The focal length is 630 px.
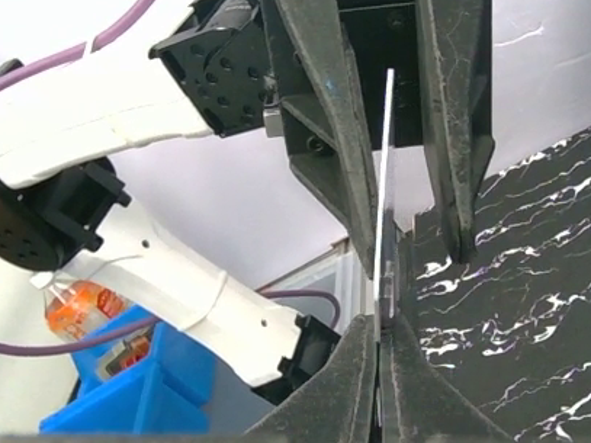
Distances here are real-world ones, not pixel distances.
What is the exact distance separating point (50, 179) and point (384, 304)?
39.3 cm

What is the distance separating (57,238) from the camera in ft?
1.58

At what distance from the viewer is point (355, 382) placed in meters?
0.10

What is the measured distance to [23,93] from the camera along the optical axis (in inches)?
16.33

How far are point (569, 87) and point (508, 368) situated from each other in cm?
35.5

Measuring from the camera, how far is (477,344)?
0.62 meters

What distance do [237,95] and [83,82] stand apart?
0.11m

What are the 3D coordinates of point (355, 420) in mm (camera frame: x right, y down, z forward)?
(8, 27, 83)

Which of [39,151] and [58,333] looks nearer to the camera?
[39,151]

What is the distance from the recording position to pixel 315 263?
36.38 inches

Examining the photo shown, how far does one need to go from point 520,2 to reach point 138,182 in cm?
53.0

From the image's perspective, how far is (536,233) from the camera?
674 mm

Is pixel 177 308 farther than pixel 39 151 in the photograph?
Yes

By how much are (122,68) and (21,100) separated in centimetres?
9.4

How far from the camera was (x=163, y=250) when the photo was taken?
1.722 feet

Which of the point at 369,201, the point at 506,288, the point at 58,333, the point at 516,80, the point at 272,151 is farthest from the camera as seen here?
the point at 58,333

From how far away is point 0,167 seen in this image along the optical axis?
449mm

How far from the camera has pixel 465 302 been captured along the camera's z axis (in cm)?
67.4

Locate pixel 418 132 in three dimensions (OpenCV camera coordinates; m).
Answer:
(0.044, -0.031, 0.221)

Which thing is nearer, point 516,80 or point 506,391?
point 506,391

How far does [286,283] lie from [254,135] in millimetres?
239

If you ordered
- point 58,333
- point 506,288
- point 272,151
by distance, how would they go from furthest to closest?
point 58,333
point 272,151
point 506,288

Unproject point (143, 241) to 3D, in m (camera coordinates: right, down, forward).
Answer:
(-0.117, 0.016, 0.515)
